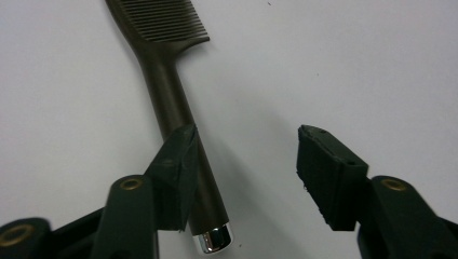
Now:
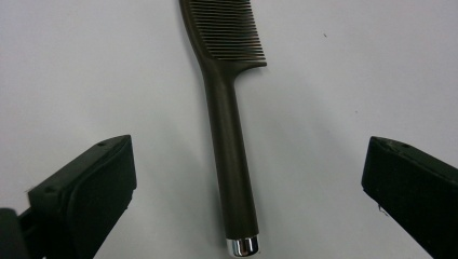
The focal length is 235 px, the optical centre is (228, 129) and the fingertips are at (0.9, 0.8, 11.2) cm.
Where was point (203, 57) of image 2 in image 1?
[135, 43]
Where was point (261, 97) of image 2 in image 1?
[211, 74]
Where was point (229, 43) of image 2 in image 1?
[163, 24]
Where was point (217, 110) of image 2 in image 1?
[158, 94]
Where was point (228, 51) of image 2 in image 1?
[163, 31]
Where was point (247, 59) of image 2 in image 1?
[187, 37]
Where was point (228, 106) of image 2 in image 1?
[170, 86]
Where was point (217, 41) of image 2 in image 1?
[149, 24]
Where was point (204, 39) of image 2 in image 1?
[134, 24]
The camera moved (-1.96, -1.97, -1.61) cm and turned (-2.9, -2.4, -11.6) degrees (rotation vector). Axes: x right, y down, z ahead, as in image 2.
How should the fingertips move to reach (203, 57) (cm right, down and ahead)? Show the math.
In image 1: (135, 43)
Lens distortion: small
Corrected for the turn = (135, 43) rotated by (2.9, 2.4, 11.6) degrees = (165, 14)
Shift in y = 14 - 57 = -43 px
Pixels from centre = 14 - 129 = -115 px
Depth = (focal length * move down - pixels from centre * move ahead) / shift = (235 * (-1.97) - (-115) * (-1.61)) / (-43) = (-462.95 - 185.15) / (-43) = -648.1 / (-43) = 15.1 cm
Right of the camera = (x - centre x) * depth / focal length = (203 - 228) * 15.1 / 235 = -1.6 cm
Down from the camera = (y - centre y) * depth / focal length = (57 - 129) * 15.1 / 235 = -4.6 cm
From the fingertips = (right, down, depth) - fingertips = (-1.6, -4.6, 15.1) - (0.9, 0.8, 11.2) = (-2.5, -5.4, 3.9) cm
Between the fingers? no
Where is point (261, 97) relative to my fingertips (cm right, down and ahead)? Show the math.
In image 1: (211, 74)
Lens distortion: small
Corrected for the turn = (211, 74) rotated by (2.9, 2.4, 11.6) degrees = (233, 60)
Shift in y = 60 - 97 = -37 px
Pixels from centre = 60 - 129 = -69 px
Depth = (focal length * move down - pixels from centre * move ahead) / shift = (235 * (-1.97) - (-69) * (-1.61)) / (-37) = (-462.95 - 111.09) / (-37) = -574.04 / (-37) = 15.5 cm
Right of the camera = (x - centre x) * depth / focal length = (261 - 228) * 15.5 / 235 = 2.2 cm
Down from the camera = (y - centre y) * depth / focal length = (97 - 129) * 15.5 / 235 = -2.1 cm
From the fingertips = (right, down, depth) - fingertips = (2.2, -2.1, 15.5) - (0.9, 0.8, 11.2) = (1.3, -2.9, 4.3) cm
Between the fingers? no
